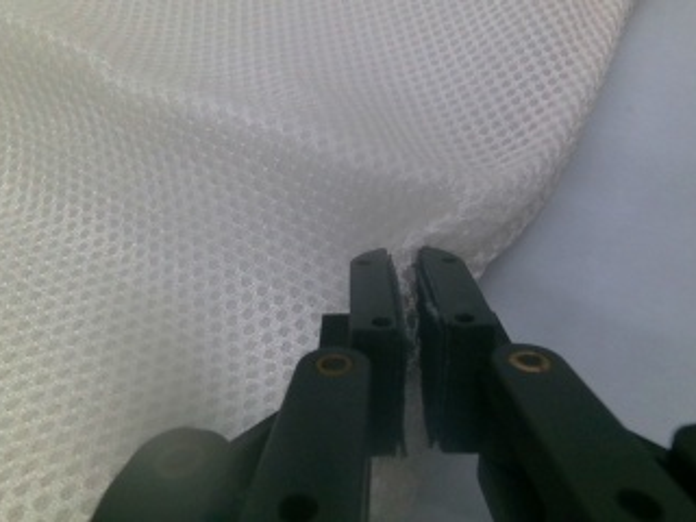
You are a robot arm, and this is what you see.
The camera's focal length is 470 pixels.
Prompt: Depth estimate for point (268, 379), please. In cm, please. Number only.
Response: 9.8

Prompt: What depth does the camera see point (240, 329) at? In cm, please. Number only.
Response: 10.6

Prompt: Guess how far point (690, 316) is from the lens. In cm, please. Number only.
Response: 11.4

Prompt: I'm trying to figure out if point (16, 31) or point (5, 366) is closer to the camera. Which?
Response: point (5, 366)

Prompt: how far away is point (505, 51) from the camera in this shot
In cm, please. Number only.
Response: 15.8

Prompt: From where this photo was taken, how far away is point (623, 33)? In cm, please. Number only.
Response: 16.1

